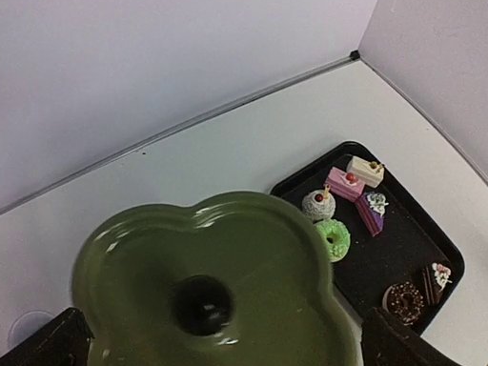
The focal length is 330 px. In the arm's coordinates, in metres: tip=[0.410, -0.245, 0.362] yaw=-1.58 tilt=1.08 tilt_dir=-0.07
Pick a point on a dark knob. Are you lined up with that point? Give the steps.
Dark knob: pixel (203, 315)
Spot straight below the gripper: (199, 360)
Gap right in the picture: about -0.003 m
Gap up in the picture: about 0.023 m
Picture right, in the arm's axes = (cos(yaw), sin(yaw)) = (cos(-1.58), sin(-1.58)) = (-0.009, -1.000)
Picture up, in the arm's axes = (-sin(yaw), cos(yaw)) = (1.000, -0.009)
Move = gap right * picture right + gap up * picture up = -0.003 * (-0.009, -1.000) + 0.023 * (1.000, -0.009) = (0.023, 0.003) m
Goal = tip + move = (0.410, -0.245) + (0.023, 0.003) = (0.433, -0.242) m
Distance to move = sqrt(0.023^2 + 0.003^2) = 0.023 m
Lined up (within 0.02 m)? 0.023 >= 0.02, so no
